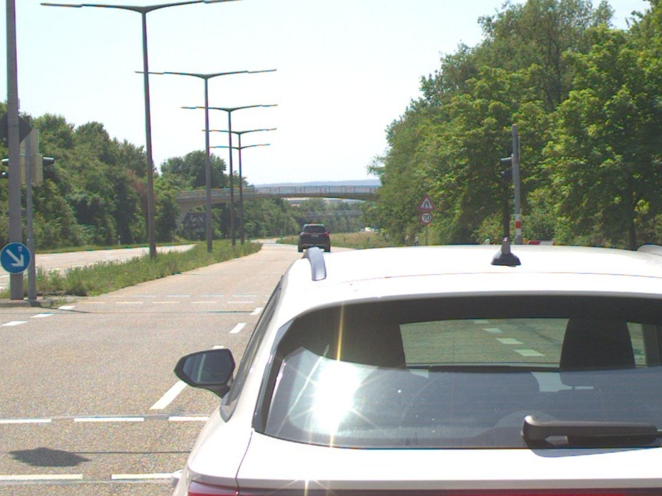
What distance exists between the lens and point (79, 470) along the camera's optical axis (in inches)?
514

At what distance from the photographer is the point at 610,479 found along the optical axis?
429 centimetres

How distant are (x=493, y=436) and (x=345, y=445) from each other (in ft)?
1.15

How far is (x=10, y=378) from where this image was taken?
20194 millimetres

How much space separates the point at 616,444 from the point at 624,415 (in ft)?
1.00

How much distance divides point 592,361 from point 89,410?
12.5m

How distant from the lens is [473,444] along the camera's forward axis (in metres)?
4.40

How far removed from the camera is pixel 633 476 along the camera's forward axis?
4325 millimetres

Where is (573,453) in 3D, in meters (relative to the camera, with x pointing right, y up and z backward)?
(0.50, -0.43, -4.31)

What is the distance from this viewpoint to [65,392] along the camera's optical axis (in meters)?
18.7

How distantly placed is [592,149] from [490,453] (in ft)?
196

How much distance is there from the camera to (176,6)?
69.7 meters

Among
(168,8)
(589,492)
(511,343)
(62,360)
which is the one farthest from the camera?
(168,8)

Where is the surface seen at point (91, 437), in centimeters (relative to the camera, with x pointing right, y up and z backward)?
(-170, -134, -1478)

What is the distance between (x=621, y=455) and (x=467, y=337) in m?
0.58

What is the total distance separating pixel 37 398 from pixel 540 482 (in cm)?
1407

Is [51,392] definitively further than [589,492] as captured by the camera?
Yes

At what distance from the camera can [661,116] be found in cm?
6524

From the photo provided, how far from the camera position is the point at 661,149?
62731 millimetres

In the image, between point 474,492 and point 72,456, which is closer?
point 474,492

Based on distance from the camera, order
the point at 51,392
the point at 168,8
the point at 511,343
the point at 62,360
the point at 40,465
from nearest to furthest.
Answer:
the point at 511,343 → the point at 40,465 → the point at 51,392 → the point at 62,360 → the point at 168,8

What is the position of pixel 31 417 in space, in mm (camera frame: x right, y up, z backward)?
(-2334, -1316, -16288)

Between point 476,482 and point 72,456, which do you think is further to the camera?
point 72,456
